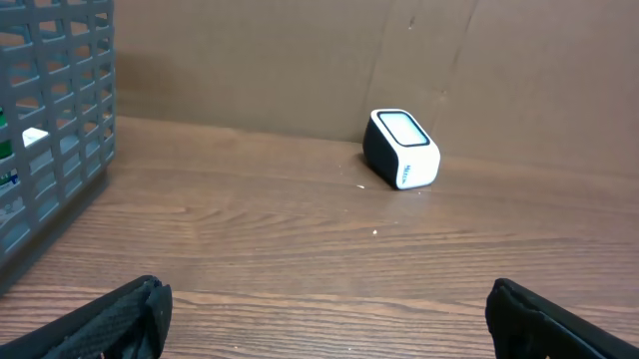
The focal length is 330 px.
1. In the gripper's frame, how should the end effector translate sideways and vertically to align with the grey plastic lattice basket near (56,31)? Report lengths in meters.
0.197 meters to the left and 0.067 meters up.
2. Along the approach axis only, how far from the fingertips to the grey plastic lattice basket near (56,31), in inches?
7.6 inches.
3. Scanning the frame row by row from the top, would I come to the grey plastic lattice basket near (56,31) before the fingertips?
Yes.
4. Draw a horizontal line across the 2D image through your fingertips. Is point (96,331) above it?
No.
